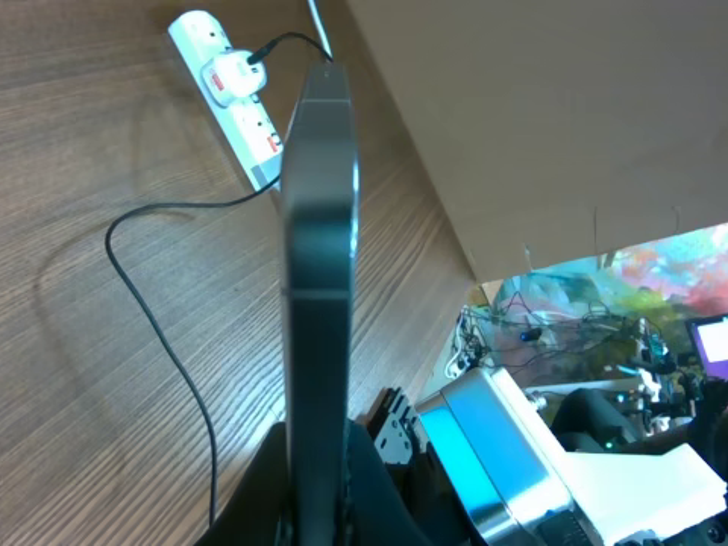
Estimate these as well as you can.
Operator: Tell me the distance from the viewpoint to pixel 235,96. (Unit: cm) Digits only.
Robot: 50.5
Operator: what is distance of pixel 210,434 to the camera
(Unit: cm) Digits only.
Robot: 44.5
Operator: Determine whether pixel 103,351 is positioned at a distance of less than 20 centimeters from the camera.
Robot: No
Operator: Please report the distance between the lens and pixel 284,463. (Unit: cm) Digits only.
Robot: 7.5
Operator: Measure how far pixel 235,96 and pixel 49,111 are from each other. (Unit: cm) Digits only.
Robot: 18.1
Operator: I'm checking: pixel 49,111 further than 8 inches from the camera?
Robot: Yes
